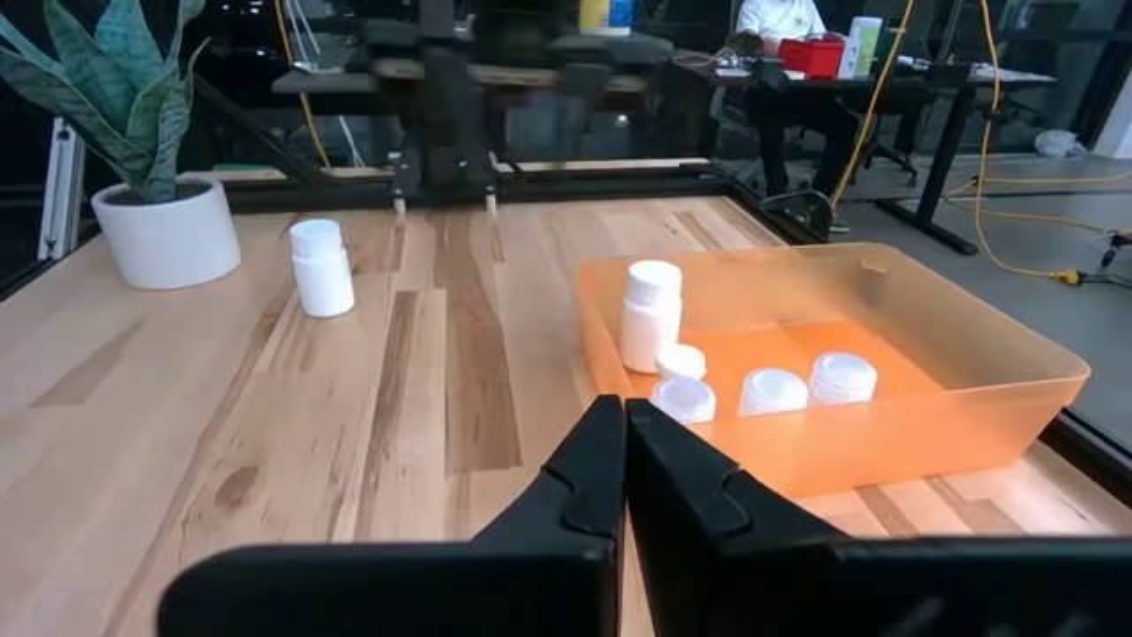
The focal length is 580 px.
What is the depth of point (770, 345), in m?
0.443
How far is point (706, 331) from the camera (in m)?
0.456
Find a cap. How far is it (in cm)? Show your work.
Location: (775, 391)
Edges: (743, 391), (807, 391)
Apparent span = 807 - 743 = 64 px
Real span ≈ 3.1 cm
Depth = focal length · real span / apparent span = 580 · 3.1 / 64 = 28.1 cm
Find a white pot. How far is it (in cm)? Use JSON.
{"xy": [174, 246], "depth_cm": 48.3}
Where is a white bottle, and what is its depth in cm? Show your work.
Location: (324, 280)
Edges: (312, 220), (331, 315)
Apparent span = √((331 - 312)² + (315 - 220)²) = 97 px
Real span ≈ 7.7 cm
Depth = focal length · real span / apparent span = 580 · 7.7 / 97 = 46.0 cm
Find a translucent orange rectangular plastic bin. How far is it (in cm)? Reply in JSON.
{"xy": [787, 303], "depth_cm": 46.0}
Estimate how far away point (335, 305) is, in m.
0.463
